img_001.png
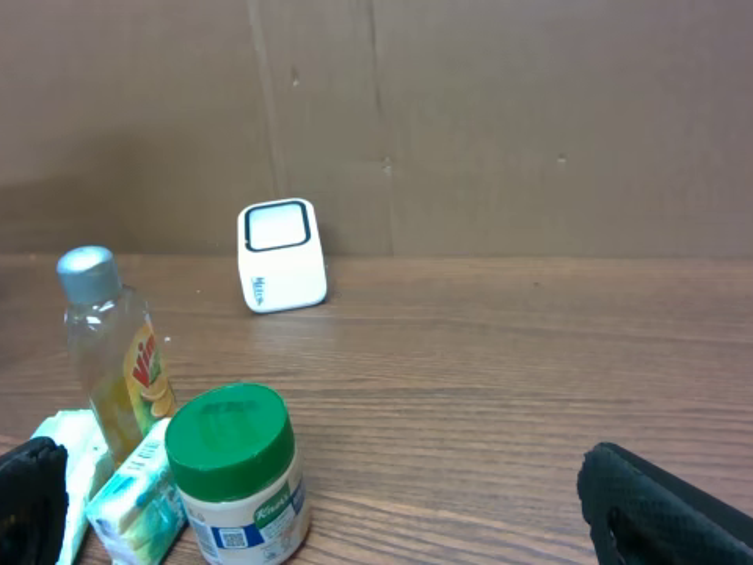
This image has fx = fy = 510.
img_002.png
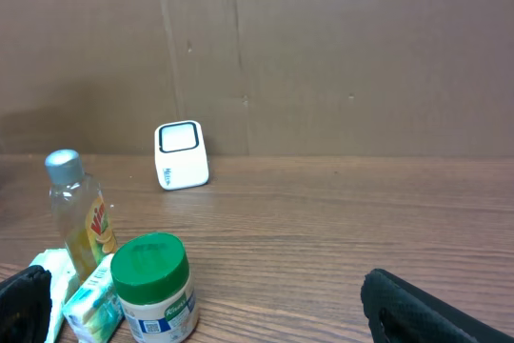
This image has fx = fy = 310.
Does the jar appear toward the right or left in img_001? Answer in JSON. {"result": "left"}
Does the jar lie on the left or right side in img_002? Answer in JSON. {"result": "left"}
